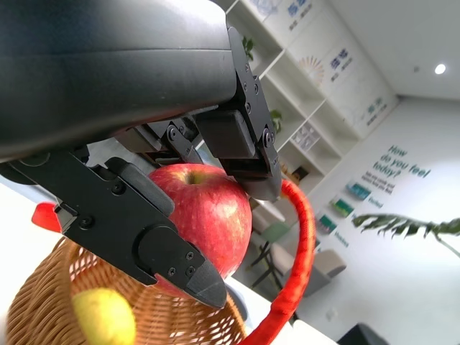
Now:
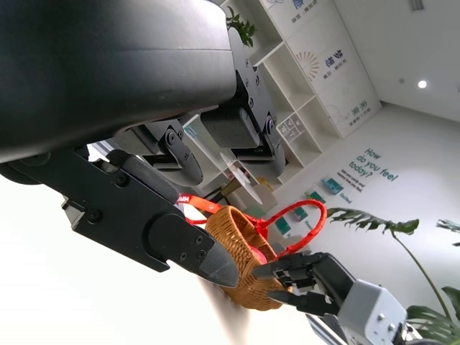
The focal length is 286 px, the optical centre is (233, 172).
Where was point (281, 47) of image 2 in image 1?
[282, 56]
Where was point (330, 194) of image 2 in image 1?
[358, 200]
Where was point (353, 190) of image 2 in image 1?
[382, 192]
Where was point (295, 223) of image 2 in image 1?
[325, 236]
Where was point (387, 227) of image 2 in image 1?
[428, 230]
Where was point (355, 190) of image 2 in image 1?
[384, 193]
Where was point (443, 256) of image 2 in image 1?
out of view
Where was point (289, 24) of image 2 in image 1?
[287, 32]
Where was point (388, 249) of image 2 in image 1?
[433, 253]
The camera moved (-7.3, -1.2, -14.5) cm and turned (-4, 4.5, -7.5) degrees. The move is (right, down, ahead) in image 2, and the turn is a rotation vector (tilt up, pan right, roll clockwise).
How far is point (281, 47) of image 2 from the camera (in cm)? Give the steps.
Same point in image 1: (282, 56)
Lens distortion: small
With the camera's turn undone = (282, 56) rotated by (4, -4.5, 7.5) degrees = (277, 40)
Shift in y = 40 - 47 = -7 px, too small to triangulate
Depth ~ 352.6 cm
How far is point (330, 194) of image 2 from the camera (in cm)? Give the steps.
Same point in image 1: (358, 200)
Lens distortion: small
With the camera's turn undone = (358, 200) rotated by (4, -4.5, 7.5) degrees = (328, 194)
Shift in x = 328 - 330 = -2 px, too small to triangulate
Depth ~ 349.9 cm
